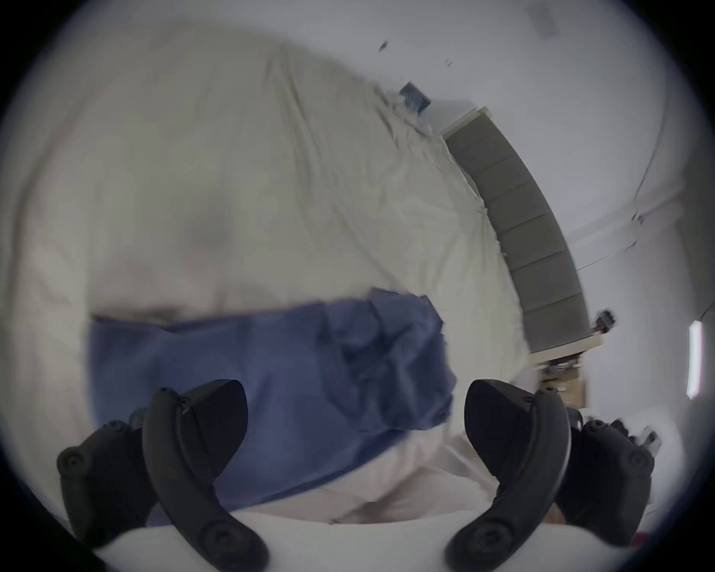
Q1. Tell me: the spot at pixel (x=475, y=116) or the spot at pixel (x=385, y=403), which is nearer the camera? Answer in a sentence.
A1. The closer one is the spot at pixel (x=385, y=403).

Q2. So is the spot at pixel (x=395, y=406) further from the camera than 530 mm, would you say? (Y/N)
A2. N

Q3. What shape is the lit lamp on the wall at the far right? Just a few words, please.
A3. A long, thin bar

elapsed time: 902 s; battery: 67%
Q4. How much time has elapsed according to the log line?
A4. 902 s

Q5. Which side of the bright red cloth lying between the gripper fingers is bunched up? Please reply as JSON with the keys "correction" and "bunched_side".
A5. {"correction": "the cloth is blue, not red", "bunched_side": "right"}

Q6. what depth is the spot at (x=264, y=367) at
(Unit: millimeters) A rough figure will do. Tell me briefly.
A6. Looks like 165 mm.

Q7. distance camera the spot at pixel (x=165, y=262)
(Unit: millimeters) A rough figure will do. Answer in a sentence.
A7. The spot at pixel (x=165, y=262) sits about 138 mm away.

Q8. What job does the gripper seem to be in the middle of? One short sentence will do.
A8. It seems to be folding or straightening a piece of cloth on a bed.

